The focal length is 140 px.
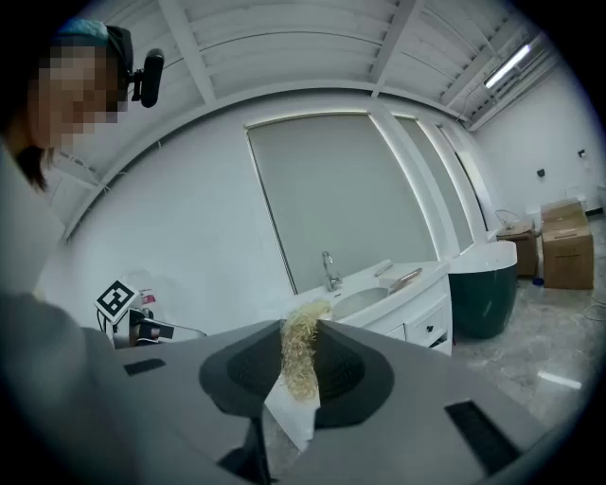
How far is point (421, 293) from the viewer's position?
0.511 m

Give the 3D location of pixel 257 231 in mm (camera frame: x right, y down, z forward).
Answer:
(-306, -106, 958)

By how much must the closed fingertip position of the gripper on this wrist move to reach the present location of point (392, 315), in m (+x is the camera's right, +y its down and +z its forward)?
(0.374, 0.225, 0.383)

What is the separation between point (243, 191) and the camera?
3.287ft

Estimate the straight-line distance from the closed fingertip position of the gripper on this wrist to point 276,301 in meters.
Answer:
0.856

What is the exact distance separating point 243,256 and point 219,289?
0.286m

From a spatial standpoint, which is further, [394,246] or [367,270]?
[394,246]

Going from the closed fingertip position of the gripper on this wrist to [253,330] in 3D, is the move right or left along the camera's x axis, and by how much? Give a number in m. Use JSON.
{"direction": "left", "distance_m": 0.025}

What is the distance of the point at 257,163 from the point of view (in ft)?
3.931

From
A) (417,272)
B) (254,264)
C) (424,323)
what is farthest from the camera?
(254,264)

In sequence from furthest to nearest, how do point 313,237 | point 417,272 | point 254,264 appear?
point 313,237 > point 254,264 > point 417,272

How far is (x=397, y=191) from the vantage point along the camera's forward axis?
1290 mm

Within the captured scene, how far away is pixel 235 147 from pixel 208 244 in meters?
0.901

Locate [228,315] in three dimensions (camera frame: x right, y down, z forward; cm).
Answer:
(-48.9, 46.3, 84.9)

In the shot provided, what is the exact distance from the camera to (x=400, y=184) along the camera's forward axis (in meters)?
1.310

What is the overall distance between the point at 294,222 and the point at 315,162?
642 millimetres

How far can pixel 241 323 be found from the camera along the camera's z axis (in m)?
0.848

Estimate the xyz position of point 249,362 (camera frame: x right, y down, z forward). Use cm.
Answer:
(-2.7, 6.1, 6.1)

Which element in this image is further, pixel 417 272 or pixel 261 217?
pixel 261 217

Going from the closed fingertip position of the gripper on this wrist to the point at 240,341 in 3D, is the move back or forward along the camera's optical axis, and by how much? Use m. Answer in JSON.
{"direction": "back", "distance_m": 0.040}

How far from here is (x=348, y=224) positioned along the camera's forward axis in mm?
1185

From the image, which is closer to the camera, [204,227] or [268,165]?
[204,227]

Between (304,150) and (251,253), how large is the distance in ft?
3.652

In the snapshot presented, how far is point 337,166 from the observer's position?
49.65 inches

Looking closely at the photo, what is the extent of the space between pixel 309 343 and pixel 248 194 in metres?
1.098

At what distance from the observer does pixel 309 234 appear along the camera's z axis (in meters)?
1.141

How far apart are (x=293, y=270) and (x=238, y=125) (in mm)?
1532
